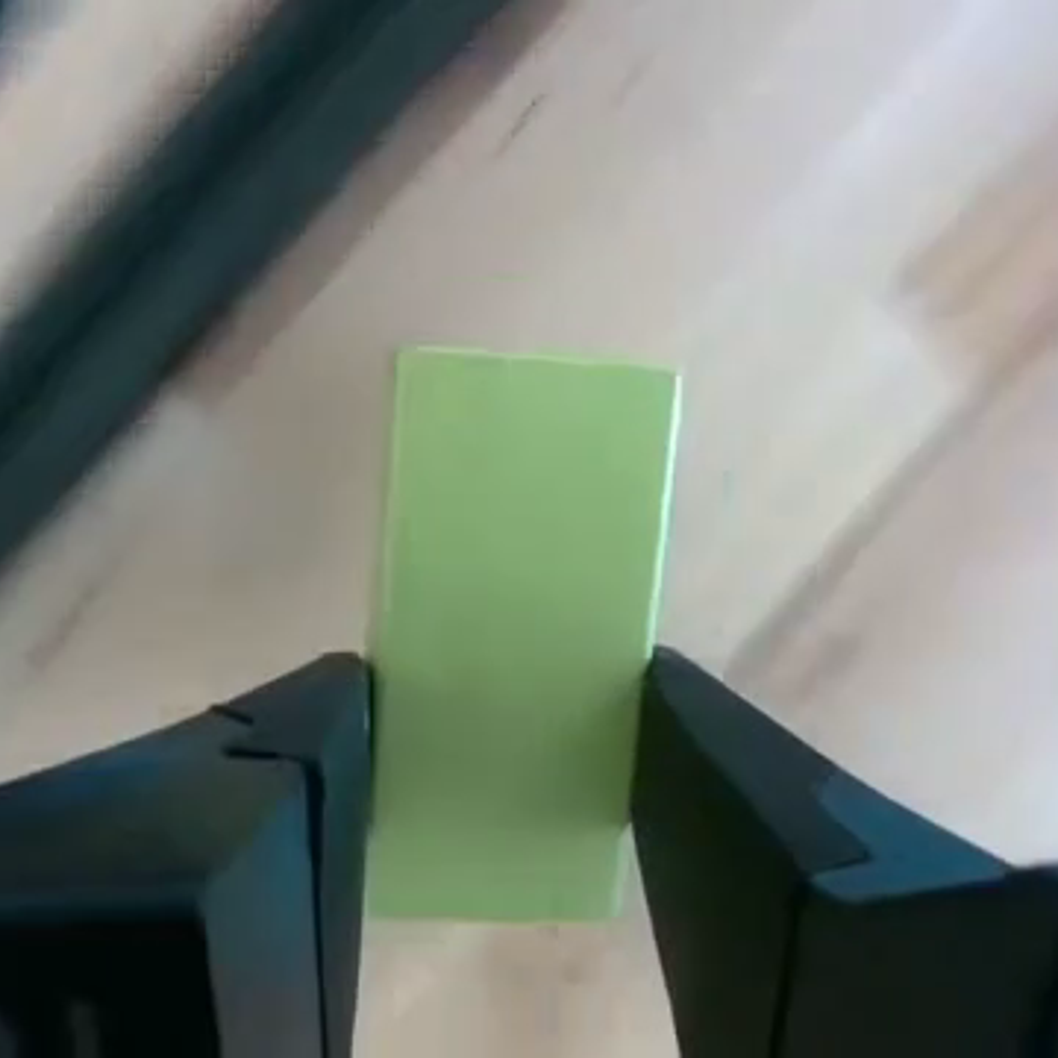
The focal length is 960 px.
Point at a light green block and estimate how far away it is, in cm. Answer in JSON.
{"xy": [533, 436], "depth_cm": 9.9}
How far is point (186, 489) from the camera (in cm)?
13.4
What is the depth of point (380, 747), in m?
0.10
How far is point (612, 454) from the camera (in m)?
0.10
